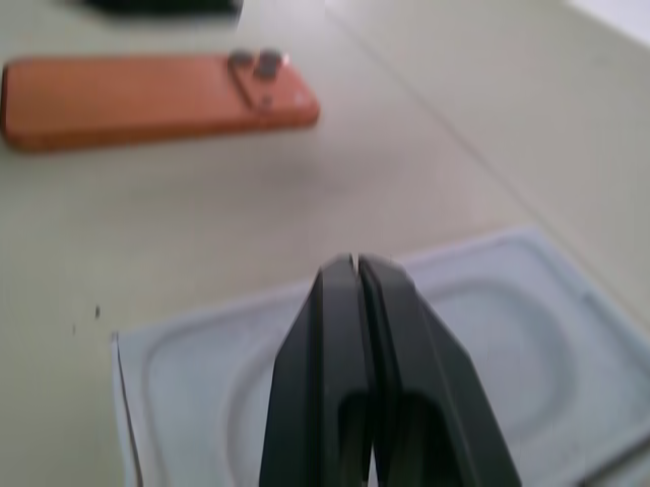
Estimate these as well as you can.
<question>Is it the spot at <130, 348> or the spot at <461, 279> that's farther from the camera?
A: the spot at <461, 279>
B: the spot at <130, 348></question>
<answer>A</answer>
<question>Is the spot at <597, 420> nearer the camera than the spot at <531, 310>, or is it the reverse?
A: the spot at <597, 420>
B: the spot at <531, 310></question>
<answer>A</answer>
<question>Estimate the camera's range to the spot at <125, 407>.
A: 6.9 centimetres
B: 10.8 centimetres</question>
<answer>B</answer>
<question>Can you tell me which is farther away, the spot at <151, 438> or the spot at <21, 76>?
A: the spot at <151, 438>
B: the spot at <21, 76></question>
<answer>B</answer>
